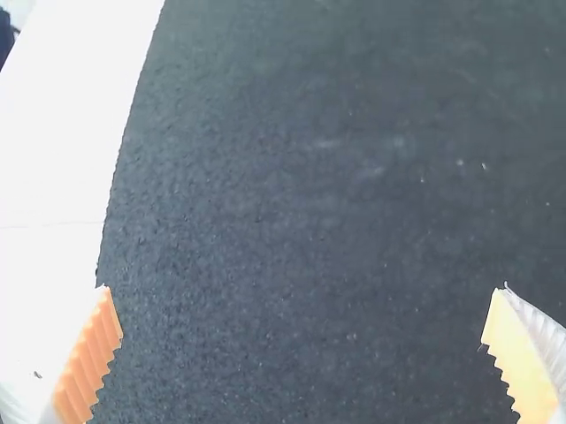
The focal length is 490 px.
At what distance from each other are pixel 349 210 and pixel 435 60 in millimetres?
174

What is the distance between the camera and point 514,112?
381mm

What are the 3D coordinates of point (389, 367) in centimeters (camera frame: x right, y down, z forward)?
(5.6, 9.7, 30.5)

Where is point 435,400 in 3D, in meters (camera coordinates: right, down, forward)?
(0.086, 0.119, 0.292)

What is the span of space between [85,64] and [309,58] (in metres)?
0.273

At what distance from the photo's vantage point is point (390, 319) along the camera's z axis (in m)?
0.319

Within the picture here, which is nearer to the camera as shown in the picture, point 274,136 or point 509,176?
point 509,176

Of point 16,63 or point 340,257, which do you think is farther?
point 16,63

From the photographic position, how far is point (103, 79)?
18.66 inches

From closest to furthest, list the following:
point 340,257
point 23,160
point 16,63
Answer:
point 340,257
point 23,160
point 16,63

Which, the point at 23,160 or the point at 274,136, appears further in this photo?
the point at 23,160

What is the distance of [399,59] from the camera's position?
0.416m

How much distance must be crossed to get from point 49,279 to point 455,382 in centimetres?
34.4

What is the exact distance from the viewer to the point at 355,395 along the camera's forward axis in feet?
0.983

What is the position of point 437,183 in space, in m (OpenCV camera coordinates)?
(0.100, -0.028, 0.359)

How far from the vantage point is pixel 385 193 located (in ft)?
1.180

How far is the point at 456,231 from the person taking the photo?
0.341m

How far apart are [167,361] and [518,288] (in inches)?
10.05

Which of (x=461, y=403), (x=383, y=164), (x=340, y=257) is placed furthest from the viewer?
(x=383, y=164)

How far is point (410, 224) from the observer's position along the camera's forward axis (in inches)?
13.65

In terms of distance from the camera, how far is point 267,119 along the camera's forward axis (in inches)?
15.76

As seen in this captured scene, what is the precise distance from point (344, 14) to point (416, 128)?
0.516 feet

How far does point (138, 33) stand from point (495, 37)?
0.390 meters
